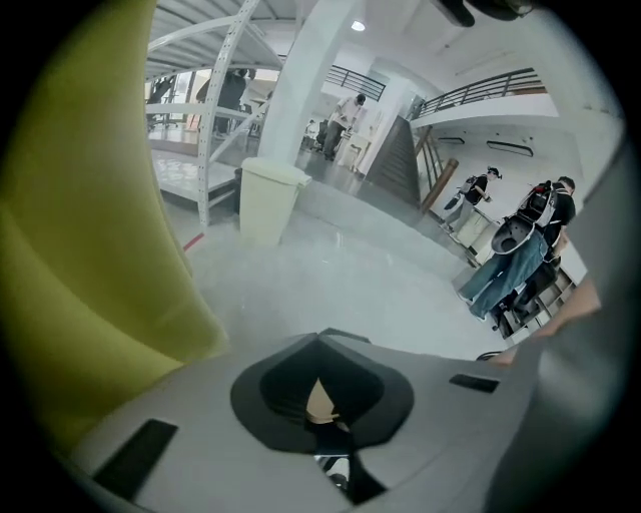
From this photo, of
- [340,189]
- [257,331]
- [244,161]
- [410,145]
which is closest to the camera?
[257,331]

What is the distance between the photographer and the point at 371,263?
42.24 inches

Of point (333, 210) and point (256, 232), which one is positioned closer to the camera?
point (256, 232)

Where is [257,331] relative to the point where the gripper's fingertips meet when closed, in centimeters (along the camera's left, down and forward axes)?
(22.8, 21.8, 36.7)

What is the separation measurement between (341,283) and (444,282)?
138.8 centimetres

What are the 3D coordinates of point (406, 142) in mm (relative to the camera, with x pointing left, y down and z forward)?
(-2493, -3253, 3444)

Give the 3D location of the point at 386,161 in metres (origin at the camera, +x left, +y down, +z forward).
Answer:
(-1.469, -2.074, 2.908)

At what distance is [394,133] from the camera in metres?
2.146

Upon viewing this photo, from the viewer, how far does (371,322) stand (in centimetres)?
69.1

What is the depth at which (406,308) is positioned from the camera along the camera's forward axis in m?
0.862

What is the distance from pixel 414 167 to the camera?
10.440 feet

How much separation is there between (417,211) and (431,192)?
0.938 metres

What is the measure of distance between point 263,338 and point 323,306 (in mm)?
290

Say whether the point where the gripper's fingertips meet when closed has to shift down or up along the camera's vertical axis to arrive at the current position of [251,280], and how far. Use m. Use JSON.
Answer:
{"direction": "down", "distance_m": 0.058}

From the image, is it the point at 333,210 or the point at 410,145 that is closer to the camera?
the point at 333,210

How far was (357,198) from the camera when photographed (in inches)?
44.93

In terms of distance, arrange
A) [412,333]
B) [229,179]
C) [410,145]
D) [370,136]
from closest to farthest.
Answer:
[412,333] < [229,179] < [370,136] < [410,145]

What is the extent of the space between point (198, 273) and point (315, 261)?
1.933ft

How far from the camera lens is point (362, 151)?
9.167ft

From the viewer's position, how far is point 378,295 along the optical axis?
85.1 centimetres

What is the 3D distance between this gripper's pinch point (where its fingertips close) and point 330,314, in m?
0.574

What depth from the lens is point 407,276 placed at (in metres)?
1.148

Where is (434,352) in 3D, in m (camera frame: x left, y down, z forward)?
(-0.670, 0.577, 0.671)

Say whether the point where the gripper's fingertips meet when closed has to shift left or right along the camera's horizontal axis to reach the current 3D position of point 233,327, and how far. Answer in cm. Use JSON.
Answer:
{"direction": "left", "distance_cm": 30.7}

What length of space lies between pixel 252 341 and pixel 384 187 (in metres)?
3.100

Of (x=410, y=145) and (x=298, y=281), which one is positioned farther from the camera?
(x=410, y=145)

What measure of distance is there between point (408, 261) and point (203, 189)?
65.47 inches
